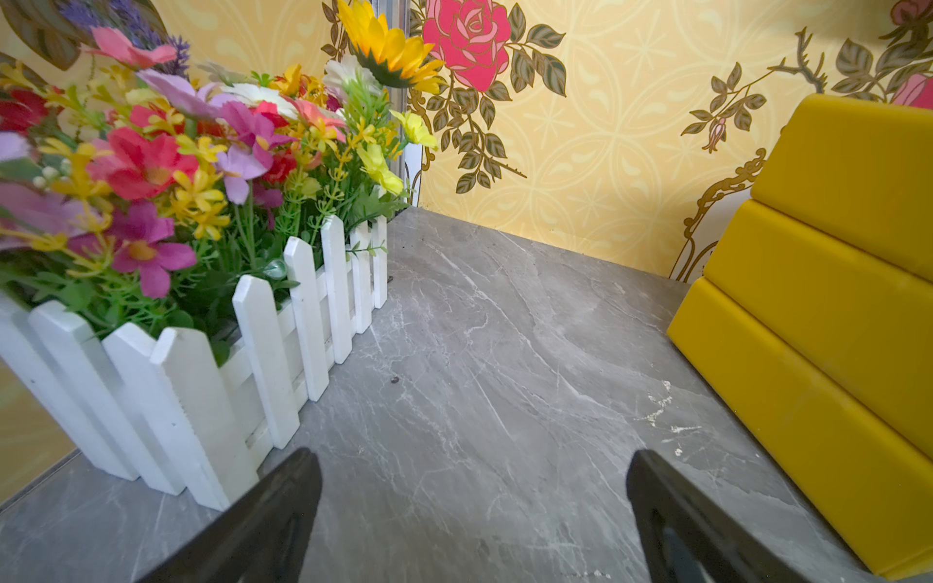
(1) Does the end effector need a leftward or rightward shift to align with the flower box seen at 180,421?
Solution: left
(2) Identify whether the yellow plastic drawer seen at 814,444 is left or right of the gripper in the image.
Solution: right
(3) How far in the gripper's pointing direction does the flower box seen at 180,421 lie beyond the fingertips, in millimeters?
Solution: 34 millimetres
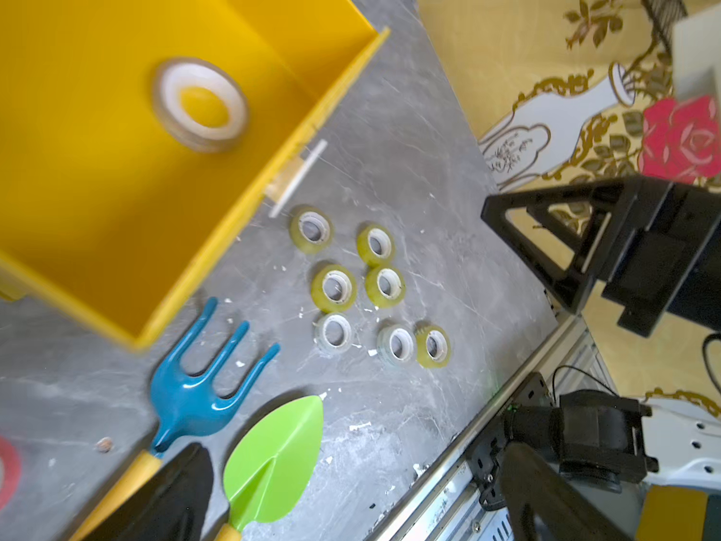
(4) Does the end effector need a leftward or rightward shift to align with the yellow-green tape roll seen at 332,285?
Solution: left
(5) How far in the gripper's pointing direction does the yellow-green tape roll seen at 332,285 lie beyond the fingertips, in millimeters?
Solution: 263 millimetres
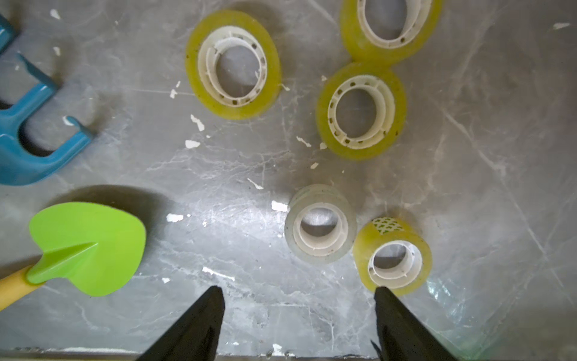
(6) Does the end effector need a leftward or rightward shift to align with the yellow-green tape roll seen at 227,29?
Solution: left
(7) How far in the gripper's pointing direction does the yellow-green tape roll seen at 227,29 lie beyond the fingertips, in millimeters?
Solution: 61 millimetres
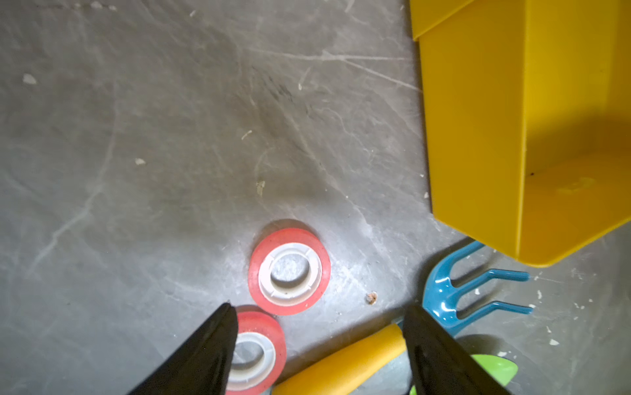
(8) Does the end effector need a leftward or rightward shift to align with the red tape roll seen at 281,301?
Solution: left
(9) How far in the gripper's pointing direction does the red tape roll seen at 281,301 lie beyond the fingertips, in millimeters?
Solution: 37 millimetres
